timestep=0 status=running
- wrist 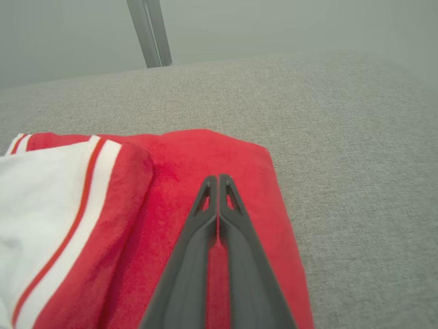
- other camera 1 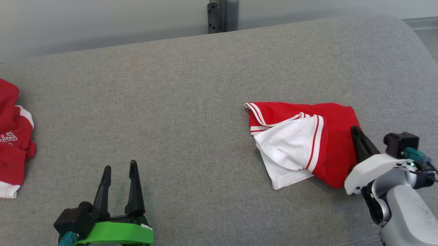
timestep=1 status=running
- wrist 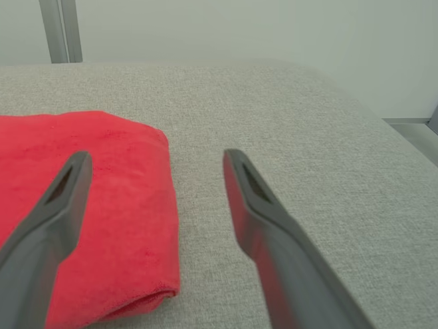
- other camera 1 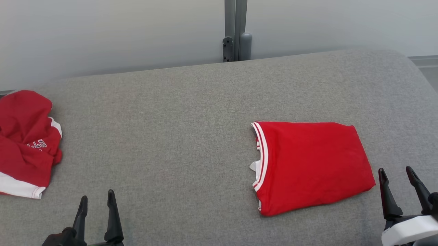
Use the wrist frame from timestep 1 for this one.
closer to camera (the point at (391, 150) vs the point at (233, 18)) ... The point at (391, 150)
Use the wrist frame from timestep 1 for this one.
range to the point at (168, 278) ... 0.172 m
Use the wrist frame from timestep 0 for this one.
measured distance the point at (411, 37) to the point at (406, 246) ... 0.736 m
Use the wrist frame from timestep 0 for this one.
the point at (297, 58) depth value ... 0.344 m
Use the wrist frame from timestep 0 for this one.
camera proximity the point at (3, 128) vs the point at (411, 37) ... The point at (3, 128)
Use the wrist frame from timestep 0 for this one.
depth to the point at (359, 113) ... 0.241 m
